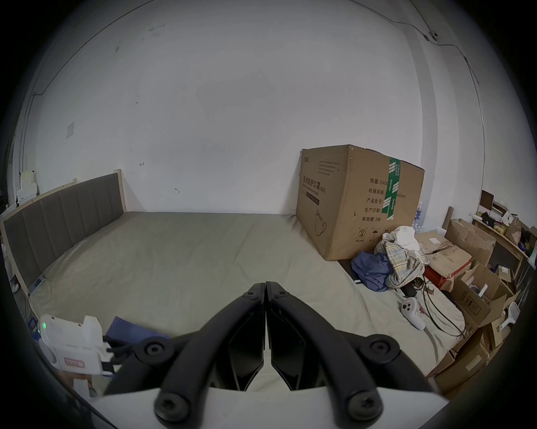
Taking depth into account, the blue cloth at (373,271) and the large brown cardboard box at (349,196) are thirty-one centimetres apart.
